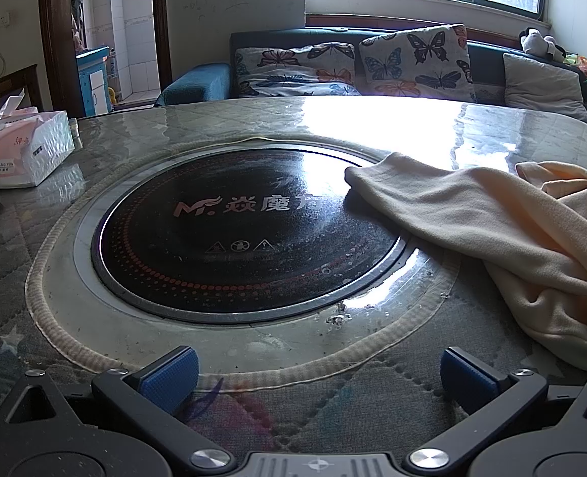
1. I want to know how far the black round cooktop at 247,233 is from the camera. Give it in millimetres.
247 millimetres.
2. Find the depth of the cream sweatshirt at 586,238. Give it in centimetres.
I'd estimate 15.3 centimetres.
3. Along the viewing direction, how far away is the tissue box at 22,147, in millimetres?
The depth is 318 millimetres.
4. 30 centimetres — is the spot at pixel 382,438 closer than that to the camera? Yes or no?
Yes
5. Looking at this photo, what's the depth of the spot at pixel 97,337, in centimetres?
The camera is 17.0 centimetres from the spot at pixel 97,337.
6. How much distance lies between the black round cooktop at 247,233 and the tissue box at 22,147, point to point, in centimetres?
28.7 centimetres or so.
